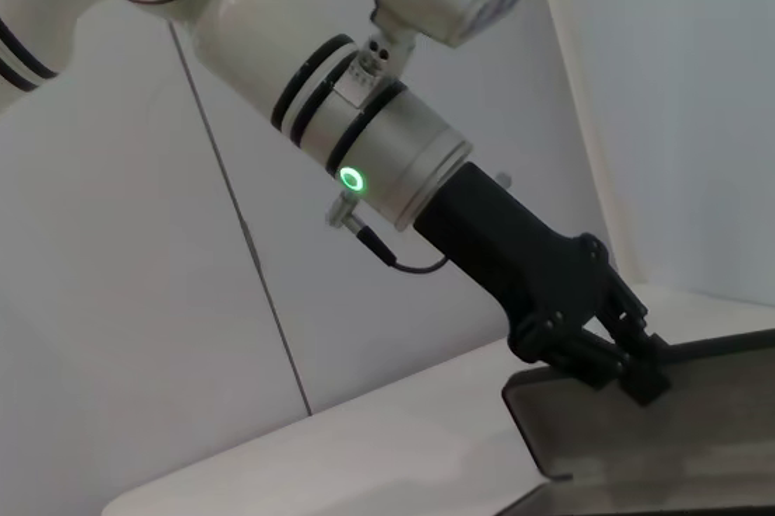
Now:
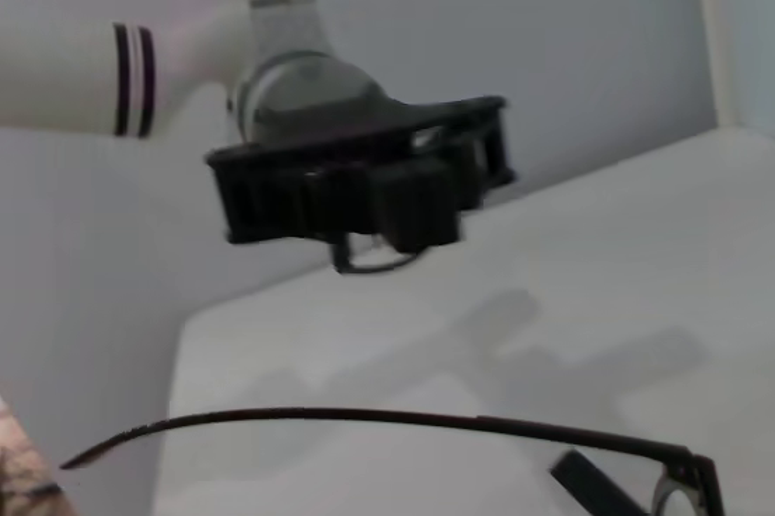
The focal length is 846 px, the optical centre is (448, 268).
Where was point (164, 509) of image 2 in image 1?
out of view
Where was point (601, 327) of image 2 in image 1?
hidden
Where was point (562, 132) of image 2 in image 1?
[482, 294]
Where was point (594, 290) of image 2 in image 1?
hidden
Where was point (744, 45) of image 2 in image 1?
[635, 208]
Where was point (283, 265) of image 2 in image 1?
[209, 438]
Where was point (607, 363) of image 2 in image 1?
hidden
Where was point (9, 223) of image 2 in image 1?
out of view
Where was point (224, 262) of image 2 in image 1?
[147, 437]
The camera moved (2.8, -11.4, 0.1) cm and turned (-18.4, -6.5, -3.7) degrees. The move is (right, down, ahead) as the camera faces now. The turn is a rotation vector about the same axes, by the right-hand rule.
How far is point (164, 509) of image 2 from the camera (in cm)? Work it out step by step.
Match in image 1: out of view, so can't triangulate
Depth ≈ 57.6 cm
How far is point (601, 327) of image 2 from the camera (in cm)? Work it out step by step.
Match in image 1: hidden, so can't triangulate
Depth ≈ 62.7 cm
